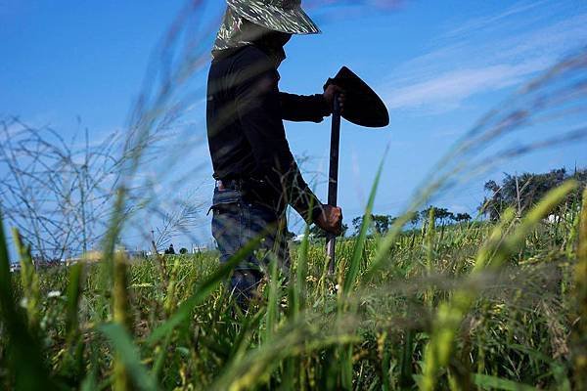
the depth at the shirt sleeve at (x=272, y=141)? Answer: 3.52 m.
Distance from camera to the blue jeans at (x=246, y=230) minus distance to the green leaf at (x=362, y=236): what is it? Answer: 1.44 m.
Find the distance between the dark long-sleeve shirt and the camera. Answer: 3.52 m.
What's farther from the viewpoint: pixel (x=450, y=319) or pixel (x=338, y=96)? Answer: Pixel (x=338, y=96).
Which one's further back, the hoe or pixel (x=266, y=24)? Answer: The hoe.
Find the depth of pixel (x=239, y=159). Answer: 3.66 m.
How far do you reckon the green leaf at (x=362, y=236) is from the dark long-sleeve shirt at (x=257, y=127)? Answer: 1.53 m.
